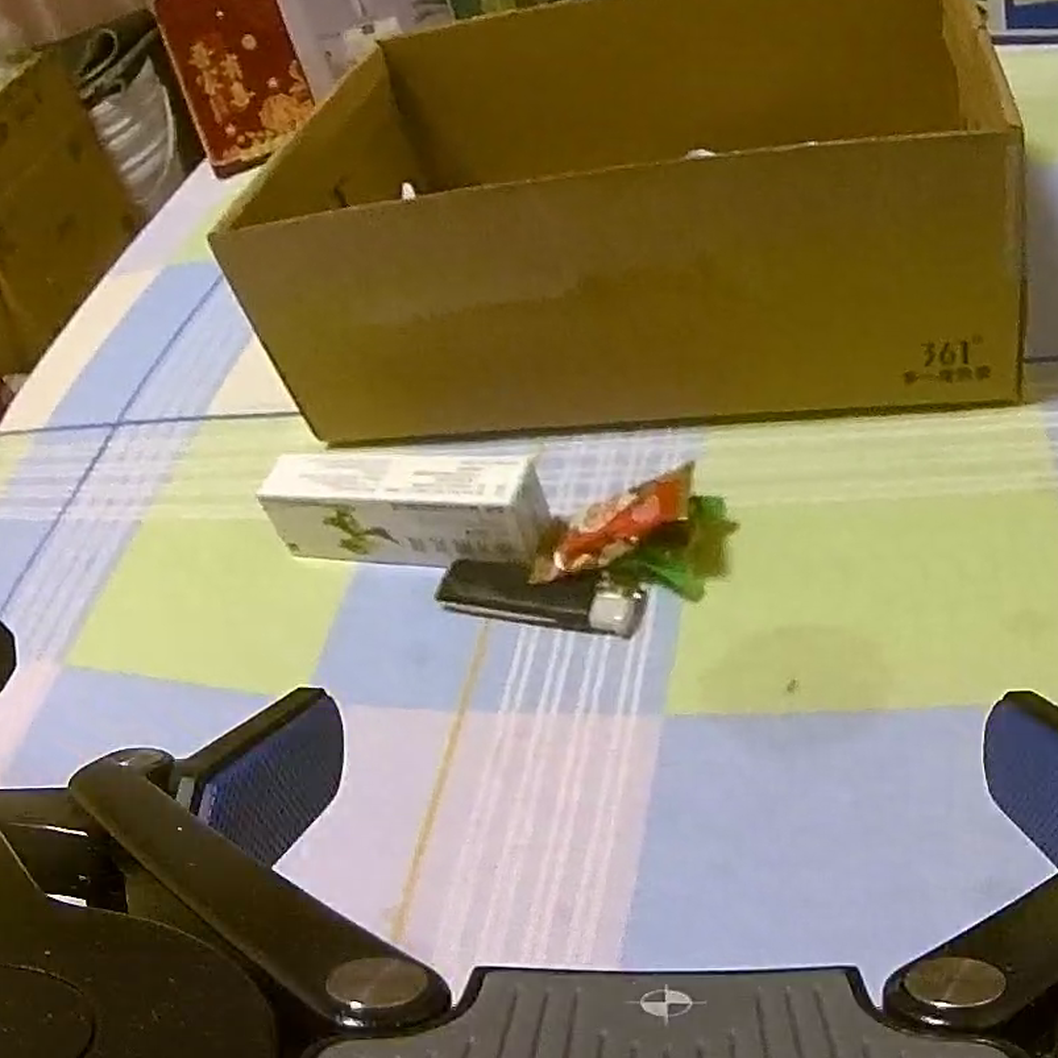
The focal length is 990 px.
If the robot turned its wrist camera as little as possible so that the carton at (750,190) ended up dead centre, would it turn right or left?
right
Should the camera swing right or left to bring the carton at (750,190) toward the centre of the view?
right
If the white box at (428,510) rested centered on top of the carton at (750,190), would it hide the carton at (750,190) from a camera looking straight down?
no
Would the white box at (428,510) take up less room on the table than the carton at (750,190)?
yes
